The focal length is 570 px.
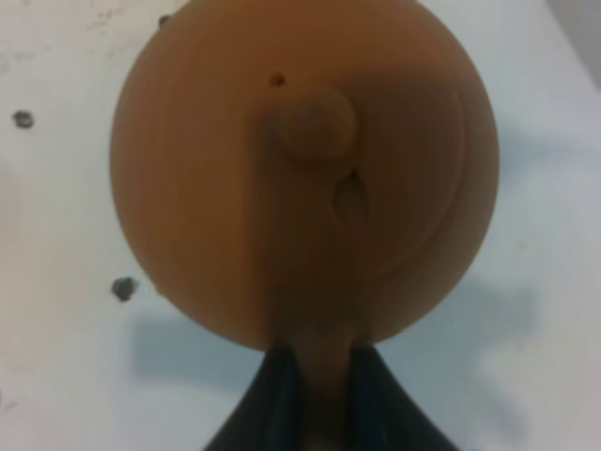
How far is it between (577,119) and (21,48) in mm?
282

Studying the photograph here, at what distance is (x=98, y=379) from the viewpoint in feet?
0.736

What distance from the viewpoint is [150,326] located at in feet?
0.766

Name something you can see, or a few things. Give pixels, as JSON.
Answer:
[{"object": "teapot", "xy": [300, 169]}]

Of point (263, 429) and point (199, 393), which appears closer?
point (263, 429)

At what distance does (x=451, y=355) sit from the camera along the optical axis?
28.1cm

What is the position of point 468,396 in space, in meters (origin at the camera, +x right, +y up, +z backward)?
(0.081, -0.083, -0.282)

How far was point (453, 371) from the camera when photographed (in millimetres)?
281

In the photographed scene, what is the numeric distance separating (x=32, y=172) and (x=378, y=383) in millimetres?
180

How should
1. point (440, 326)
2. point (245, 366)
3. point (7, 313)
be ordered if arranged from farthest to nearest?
point (440, 326)
point (245, 366)
point (7, 313)

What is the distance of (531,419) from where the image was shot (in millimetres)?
294

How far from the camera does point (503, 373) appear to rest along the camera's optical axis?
29.1 cm

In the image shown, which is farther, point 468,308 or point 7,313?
point 468,308

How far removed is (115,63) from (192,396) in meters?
0.142

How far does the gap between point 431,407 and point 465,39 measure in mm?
189

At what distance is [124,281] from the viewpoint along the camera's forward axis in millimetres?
232

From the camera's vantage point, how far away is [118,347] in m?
0.229

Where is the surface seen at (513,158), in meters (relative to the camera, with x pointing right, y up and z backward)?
(0.112, 0.036, -0.307)
